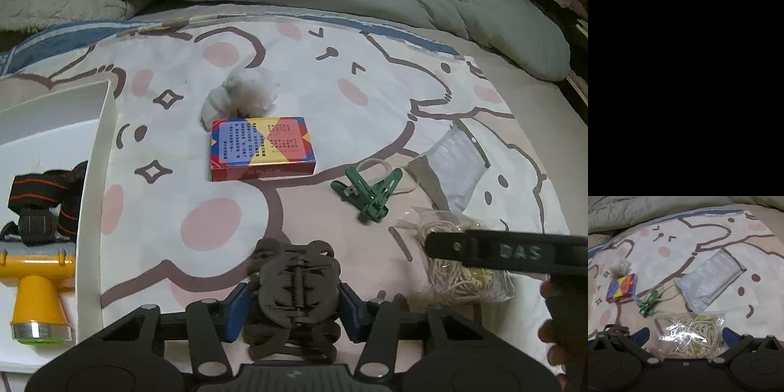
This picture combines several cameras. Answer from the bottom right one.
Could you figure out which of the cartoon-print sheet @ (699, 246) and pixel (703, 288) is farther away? the cartoon-print sheet @ (699, 246)
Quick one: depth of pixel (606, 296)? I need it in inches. 9.6 in
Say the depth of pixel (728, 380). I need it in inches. 1.5 in
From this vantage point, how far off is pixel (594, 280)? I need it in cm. 30.8 cm
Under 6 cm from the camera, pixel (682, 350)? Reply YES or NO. NO
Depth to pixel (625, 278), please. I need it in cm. 25.6 cm
